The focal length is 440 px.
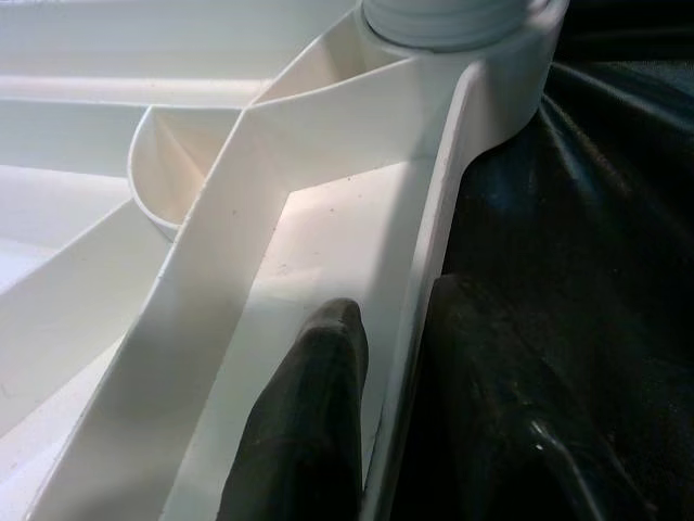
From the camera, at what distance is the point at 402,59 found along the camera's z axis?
0.401 feet

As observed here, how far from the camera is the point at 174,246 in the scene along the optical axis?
0.375 ft

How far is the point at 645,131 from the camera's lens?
0.122 m

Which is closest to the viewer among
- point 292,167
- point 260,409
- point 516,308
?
point 260,409

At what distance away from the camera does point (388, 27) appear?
0.117 metres

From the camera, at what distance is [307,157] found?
0.138m

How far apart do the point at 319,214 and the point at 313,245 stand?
0.036 ft

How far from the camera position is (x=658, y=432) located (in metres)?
0.087

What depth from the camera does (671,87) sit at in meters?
0.131

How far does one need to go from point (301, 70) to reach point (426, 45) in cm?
4.9

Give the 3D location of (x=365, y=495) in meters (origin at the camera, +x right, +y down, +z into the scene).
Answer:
(0.003, 0.037, 0.070)

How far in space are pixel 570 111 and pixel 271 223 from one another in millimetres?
101

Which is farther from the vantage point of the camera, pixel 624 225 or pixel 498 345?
pixel 624 225

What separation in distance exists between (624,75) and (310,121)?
0.100 metres

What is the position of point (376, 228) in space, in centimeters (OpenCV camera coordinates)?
(0.8, -1.0, 13.4)

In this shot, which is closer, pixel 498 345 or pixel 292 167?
pixel 498 345

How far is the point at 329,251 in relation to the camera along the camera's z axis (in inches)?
5.41

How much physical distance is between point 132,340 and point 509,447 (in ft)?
0.273

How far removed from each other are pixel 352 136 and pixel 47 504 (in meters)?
0.112

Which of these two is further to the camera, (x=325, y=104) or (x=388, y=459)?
(x=325, y=104)

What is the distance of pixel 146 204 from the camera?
0.136 meters

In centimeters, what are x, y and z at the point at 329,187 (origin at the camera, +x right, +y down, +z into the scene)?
(-0.7, -2.4, 14.3)

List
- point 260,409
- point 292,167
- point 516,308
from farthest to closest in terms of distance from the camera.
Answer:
point 292,167, point 516,308, point 260,409
